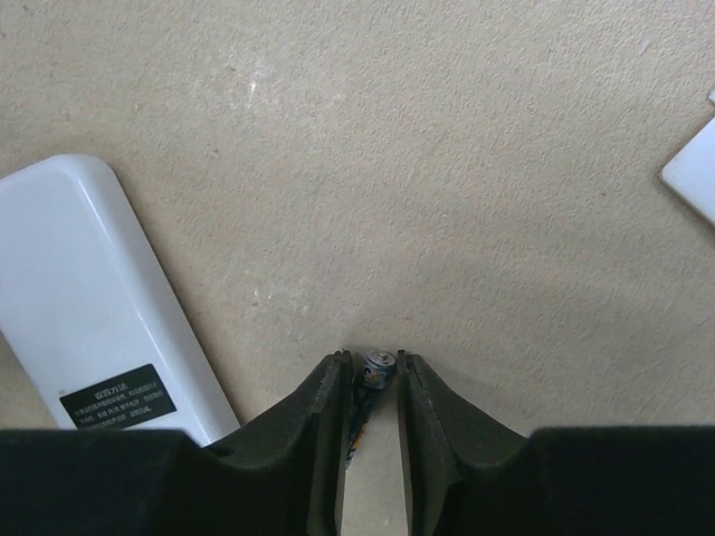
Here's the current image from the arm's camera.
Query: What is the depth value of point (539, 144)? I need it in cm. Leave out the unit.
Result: 13.0
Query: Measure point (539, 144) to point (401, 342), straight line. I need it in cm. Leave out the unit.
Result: 7.0
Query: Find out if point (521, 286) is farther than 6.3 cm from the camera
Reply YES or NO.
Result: YES.
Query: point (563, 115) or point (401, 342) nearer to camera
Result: point (563, 115)
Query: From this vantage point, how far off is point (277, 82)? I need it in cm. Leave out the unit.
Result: 13.8
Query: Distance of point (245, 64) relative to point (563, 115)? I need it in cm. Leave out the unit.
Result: 8.9
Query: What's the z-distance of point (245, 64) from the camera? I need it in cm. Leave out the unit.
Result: 13.8
